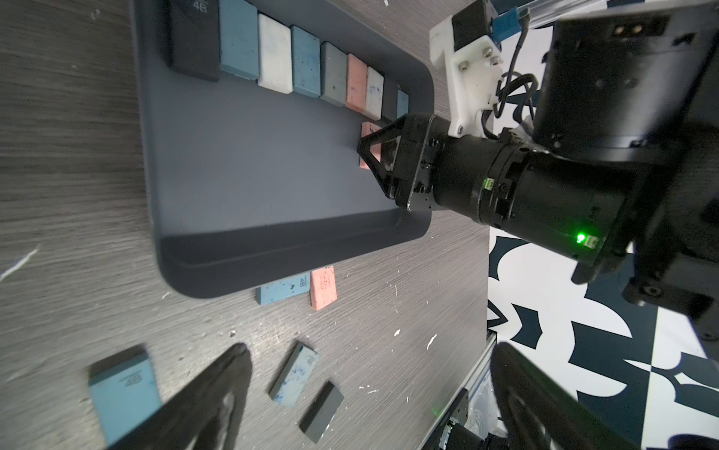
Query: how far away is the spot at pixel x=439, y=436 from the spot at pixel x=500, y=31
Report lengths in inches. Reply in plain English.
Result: The estimated distance from the spot at pixel x=439, y=436 to the spot at pixel x=500, y=31 is 22.5 inches.
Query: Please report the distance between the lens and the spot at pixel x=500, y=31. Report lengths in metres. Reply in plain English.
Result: Relative to the camera, the spot at pixel x=500, y=31 sits at a depth of 0.180 metres.
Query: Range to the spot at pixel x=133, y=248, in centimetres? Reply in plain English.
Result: From the viewpoint of this photo, the spot at pixel x=133, y=248 is 14.6 centimetres away.
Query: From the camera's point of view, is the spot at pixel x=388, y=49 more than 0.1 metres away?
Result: yes
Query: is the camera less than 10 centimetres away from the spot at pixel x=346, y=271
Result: no
